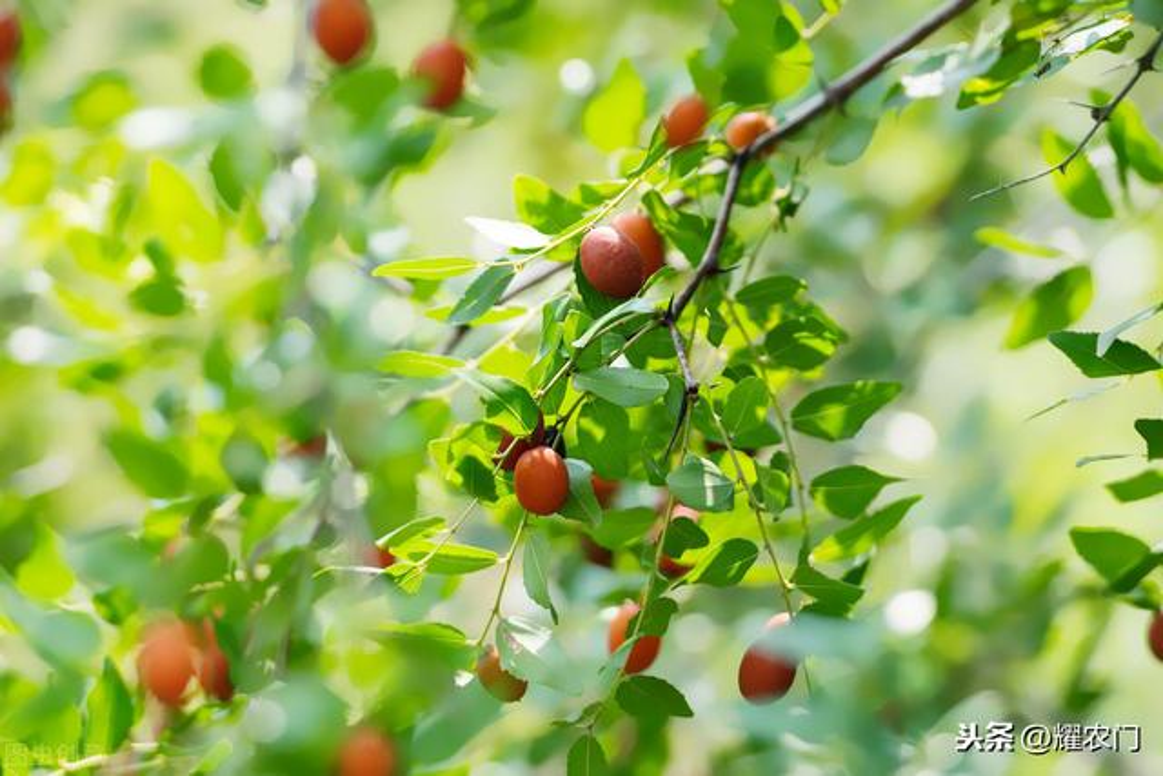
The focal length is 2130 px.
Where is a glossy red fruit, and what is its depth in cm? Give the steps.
Location: (765, 669)
Edges: (758, 702), (780, 615)
Size in pixels = √((780 − 758)² + (702 − 615)²) = 90 px
Actual size ≈ 2.4 cm
Depth = focal length × actual size ÷ size in pixels = 2130 × 2.4 ÷ 90 = 56.8 cm
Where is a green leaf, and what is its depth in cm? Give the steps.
Location: (842, 407)
Edges: (793, 426), (900, 388)
Size in pixels = √((900 − 793)² + (426 − 388)²) = 114 px
Actual size ≈ 3.2 cm
Depth = focal length × actual size ÷ size in pixels = 2130 × 3.2 ÷ 114 = 59.8 cm
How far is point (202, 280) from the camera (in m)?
0.766
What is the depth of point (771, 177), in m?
0.640
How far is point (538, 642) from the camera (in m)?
0.556
